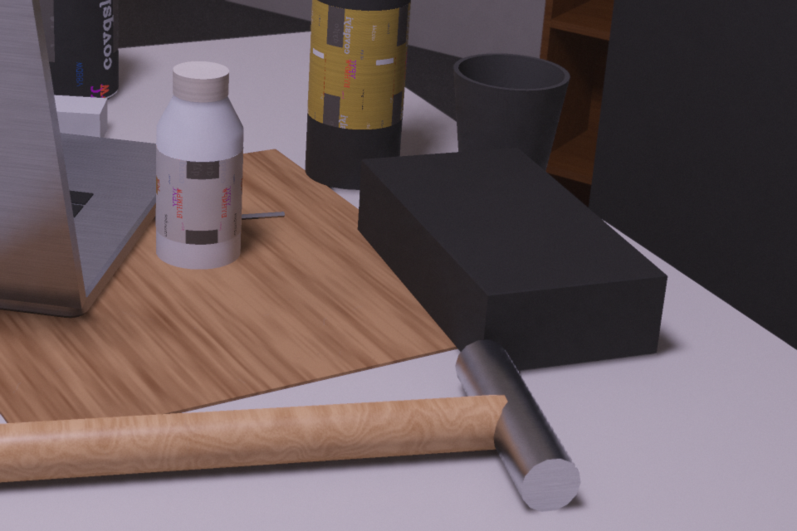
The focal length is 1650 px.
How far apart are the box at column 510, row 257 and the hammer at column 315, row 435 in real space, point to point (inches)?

about 6.6 in

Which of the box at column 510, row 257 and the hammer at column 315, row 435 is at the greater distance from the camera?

the box

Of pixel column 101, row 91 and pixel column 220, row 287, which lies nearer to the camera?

pixel column 220, row 287

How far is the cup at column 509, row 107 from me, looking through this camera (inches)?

about 38.8 in

